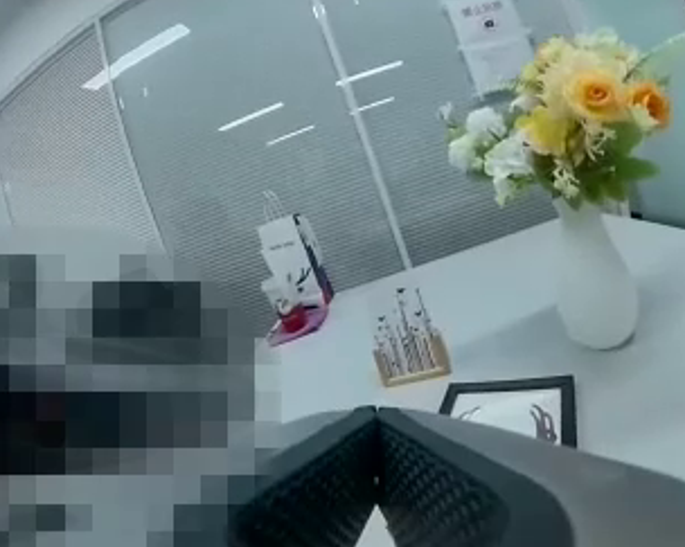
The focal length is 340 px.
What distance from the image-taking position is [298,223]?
95.8 cm

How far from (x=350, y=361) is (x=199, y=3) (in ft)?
5.84

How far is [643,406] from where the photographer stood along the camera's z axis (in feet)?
0.83

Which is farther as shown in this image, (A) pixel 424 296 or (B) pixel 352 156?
(B) pixel 352 156

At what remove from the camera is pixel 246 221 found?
1585mm

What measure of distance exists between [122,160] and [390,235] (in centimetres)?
142.6

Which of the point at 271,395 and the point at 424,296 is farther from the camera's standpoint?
the point at 424,296

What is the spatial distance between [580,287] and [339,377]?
1.320ft

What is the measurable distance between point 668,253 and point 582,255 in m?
0.35

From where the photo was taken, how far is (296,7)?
1.30 meters

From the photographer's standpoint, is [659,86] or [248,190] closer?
[659,86]

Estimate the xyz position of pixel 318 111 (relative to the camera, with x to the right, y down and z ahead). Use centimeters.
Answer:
(-11.5, -72.0, 141.8)

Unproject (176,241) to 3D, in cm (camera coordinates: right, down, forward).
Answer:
(-84.2, -15.1, 165.1)

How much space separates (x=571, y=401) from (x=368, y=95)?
1427mm

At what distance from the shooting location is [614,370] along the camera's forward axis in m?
0.32

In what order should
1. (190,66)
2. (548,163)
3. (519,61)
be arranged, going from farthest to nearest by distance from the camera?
(190,66), (519,61), (548,163)

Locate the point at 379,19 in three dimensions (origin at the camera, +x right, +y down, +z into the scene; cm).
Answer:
(14.5, -113.6, 127.8)

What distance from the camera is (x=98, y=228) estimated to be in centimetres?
168.0

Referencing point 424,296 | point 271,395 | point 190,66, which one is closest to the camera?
point 271,395

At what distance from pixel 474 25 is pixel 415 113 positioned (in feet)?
1.67

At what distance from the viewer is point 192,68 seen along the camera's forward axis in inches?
55.76

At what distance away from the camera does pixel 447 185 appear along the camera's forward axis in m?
1.45

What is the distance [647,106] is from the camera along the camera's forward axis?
0.545 feet
